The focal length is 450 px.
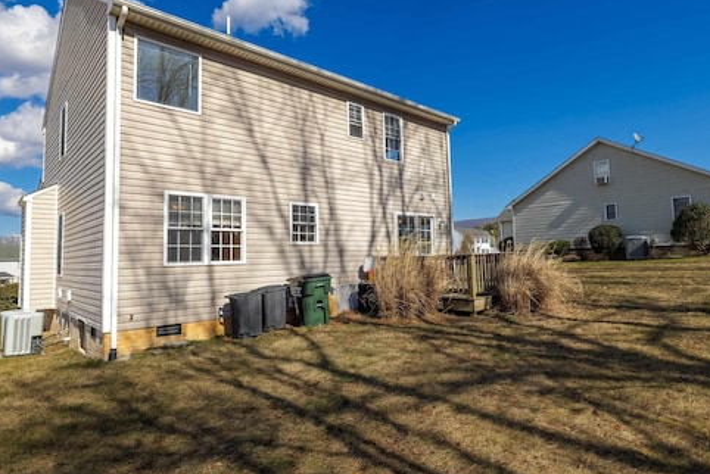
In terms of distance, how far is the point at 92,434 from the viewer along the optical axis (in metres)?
4.77

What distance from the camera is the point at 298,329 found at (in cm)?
939

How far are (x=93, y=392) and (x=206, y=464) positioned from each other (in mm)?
3129

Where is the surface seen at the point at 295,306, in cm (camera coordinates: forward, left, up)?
(978, 129, -151)

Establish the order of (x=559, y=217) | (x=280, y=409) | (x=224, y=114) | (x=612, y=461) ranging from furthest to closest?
1. (x=559, y=217)
2. (x=224, y=114)
3. (x=280, y=409)
4. (x=612, y=461)

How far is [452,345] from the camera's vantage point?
23.6 ft

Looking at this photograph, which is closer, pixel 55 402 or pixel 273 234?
pixel 55 402

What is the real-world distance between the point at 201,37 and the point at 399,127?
637cm

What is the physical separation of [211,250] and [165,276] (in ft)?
3.35

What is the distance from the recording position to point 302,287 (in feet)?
31.4

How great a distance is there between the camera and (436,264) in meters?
9.81

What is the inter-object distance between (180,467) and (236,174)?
6.61 metres

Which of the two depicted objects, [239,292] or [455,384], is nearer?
[455,384]

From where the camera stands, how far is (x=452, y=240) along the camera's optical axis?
15.0 metres

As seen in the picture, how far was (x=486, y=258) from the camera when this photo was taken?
10.0m

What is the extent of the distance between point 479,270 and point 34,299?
420 inches

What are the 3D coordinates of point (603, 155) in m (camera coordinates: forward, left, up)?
(22.44, -12.37, 4.09)

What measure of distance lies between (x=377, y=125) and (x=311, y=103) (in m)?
2.37

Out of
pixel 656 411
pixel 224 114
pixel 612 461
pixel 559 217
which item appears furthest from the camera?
pixel 559 217

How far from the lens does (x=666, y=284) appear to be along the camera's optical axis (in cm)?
1115

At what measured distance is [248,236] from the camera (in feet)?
31.6

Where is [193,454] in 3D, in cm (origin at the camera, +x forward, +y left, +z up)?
(417, 148, -199)
